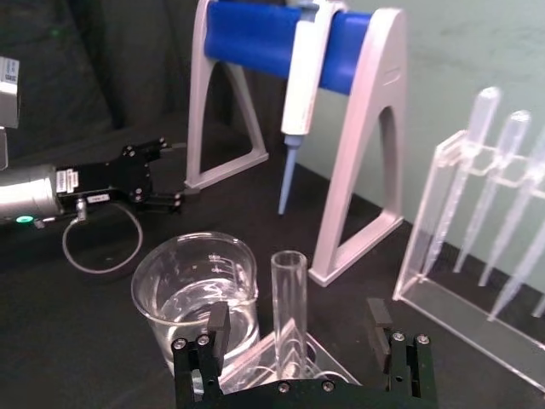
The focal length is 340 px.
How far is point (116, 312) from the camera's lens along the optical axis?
0.38m

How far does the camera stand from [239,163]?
624mm

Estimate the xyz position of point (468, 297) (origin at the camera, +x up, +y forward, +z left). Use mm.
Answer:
(-102, 367, -217)

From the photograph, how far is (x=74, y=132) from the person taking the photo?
74.9 cm

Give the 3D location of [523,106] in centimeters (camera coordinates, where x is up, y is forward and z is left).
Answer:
(16.9, 57.2, -43.3)

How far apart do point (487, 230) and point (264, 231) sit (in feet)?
1.76

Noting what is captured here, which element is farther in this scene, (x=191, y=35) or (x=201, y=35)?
(x=191, y=35)

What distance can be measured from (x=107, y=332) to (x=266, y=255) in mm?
205

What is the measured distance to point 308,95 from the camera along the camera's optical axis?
0.33 meters

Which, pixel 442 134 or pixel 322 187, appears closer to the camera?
pixel 322 187

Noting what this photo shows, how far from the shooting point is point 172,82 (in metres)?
0.83

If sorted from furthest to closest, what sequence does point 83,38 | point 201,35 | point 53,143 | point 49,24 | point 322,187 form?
point 53,143, point 83,38, point 49,24, point 322,187, point 201,35

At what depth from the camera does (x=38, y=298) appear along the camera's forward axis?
0.40 m

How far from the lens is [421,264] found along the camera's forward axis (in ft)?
1.18

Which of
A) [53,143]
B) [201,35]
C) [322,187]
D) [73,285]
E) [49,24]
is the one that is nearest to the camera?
[73,285]

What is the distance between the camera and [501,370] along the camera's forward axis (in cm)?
30.6

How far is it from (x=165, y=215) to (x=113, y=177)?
5.66 inches

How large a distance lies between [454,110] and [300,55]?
49.1cm

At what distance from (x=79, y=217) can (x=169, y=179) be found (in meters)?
0.25

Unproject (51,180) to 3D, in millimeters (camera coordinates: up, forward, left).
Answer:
(27, 358, 237)

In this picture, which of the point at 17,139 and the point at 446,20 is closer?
the point at 446,20

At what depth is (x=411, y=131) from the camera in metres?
0.76

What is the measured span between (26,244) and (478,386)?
574 millimetres
